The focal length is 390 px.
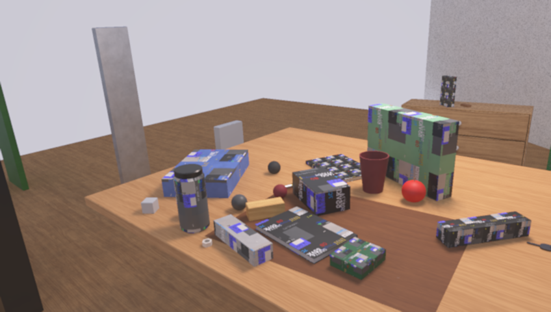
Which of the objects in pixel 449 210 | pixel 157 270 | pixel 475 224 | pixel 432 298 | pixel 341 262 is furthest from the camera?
pixel 157 270

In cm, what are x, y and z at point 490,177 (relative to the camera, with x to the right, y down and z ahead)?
(63.9, 6.3, 114.9)

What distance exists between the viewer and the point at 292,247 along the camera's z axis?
2.697ft

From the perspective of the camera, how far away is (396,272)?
738mm

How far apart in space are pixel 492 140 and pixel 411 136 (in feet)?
4.60

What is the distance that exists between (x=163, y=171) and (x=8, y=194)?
843 mm

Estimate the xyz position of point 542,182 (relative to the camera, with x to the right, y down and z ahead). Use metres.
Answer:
(0.754, 0.076, 1.092)

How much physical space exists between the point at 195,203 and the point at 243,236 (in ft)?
0.49

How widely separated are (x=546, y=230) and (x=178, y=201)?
82.5cm

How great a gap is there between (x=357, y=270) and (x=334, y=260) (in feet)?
0.17

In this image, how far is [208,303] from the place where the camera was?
6.122 feet

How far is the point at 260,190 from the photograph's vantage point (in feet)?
3.73

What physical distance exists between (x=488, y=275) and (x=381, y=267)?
192 mm

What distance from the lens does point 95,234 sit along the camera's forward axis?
2557mm

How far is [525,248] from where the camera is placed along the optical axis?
0.79 m

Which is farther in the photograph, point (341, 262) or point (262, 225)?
point (262, 225)

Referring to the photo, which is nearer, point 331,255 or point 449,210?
point 331,255

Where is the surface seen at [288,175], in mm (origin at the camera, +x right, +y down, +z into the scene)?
(40, 63, 1238)

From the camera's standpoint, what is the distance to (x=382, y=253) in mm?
759

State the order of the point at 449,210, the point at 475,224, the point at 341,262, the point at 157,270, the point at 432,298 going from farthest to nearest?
the point at 157,270
the point at 449,210
the point at 475,224
the point at 341,262
the point at 432,298

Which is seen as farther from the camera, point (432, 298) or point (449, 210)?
point (449, 210)

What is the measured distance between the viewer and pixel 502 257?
767 mm

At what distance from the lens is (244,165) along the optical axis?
4.219 feet
